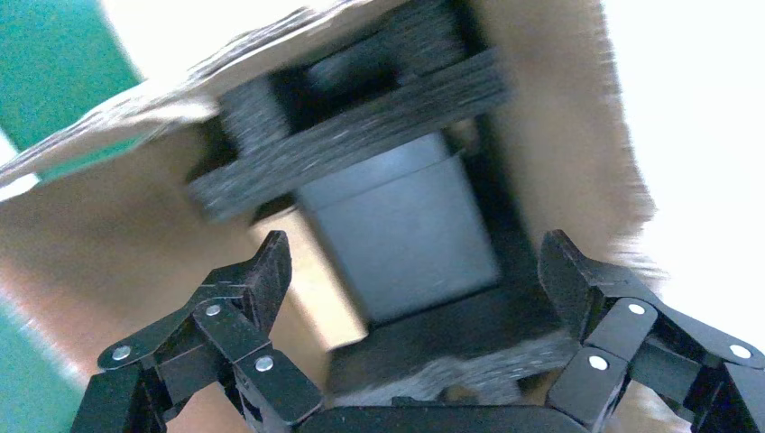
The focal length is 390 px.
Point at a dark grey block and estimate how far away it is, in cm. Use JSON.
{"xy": [405, 225], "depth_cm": 40.6}
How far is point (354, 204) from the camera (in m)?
0.396
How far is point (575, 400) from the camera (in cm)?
7.4
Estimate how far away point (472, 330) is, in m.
0.380
